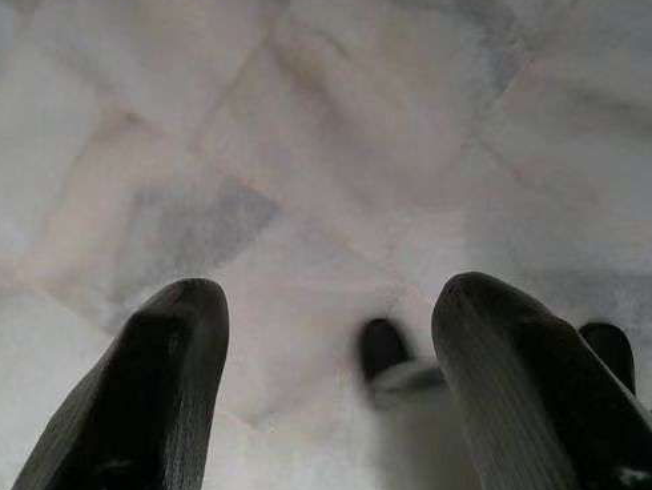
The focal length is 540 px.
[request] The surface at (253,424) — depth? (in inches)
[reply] 25.7 in.
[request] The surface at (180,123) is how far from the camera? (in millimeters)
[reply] 678 mm.
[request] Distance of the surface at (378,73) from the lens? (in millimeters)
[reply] 680 mm.
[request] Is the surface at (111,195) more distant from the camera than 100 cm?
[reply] No.
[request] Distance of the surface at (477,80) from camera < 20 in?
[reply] No.
